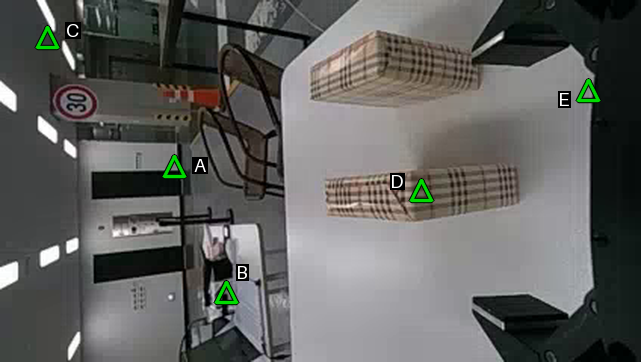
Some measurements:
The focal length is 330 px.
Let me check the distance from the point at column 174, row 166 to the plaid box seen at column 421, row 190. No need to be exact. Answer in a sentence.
In the real scene, the point at column 174, row 166 and the plaid box seen at column 421, row 190 are separated by 32 ft, point to point.
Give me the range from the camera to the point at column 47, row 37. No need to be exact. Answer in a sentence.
The distance between the lens and the point at column 47, row 37 is 19 ft.
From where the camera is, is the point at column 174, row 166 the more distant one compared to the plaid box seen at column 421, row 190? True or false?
true
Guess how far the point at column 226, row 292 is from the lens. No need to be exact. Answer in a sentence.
The distance from the camera to the point at column 226, row 292 is 5 ft.
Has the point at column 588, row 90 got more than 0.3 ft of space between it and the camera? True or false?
true
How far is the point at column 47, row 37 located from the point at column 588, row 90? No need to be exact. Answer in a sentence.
The distance of the point at column 47, row 37 from the point at column 588, row 90 is about 26 ft.
